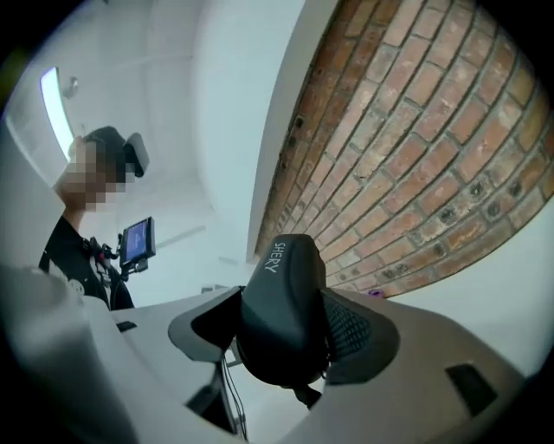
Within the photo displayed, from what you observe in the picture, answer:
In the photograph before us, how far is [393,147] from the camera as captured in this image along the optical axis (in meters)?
0.229

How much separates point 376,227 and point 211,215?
5.822 feet

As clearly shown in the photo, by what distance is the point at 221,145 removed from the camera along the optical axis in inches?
26.74

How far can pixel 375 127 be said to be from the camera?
0.239m

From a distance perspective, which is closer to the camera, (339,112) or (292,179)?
(339,112)

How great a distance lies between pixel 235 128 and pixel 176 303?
648mm

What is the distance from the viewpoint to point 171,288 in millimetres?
1069

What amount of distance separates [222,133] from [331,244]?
0.792m

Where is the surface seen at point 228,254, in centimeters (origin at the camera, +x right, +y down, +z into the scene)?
(-59.8, 34.3, 140.6)

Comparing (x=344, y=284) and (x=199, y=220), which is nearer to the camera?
(x=344, y=284)

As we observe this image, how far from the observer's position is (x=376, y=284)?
39.4cm

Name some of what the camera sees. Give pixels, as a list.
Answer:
- case (281, 312)

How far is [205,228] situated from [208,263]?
449mm

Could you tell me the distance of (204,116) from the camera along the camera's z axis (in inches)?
30.28

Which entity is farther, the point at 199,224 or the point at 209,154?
the point at 199,224

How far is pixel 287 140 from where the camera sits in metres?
0.480

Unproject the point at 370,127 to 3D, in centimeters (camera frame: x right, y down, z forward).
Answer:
(23.0, -24.8, 24.7)

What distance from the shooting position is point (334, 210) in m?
0.444
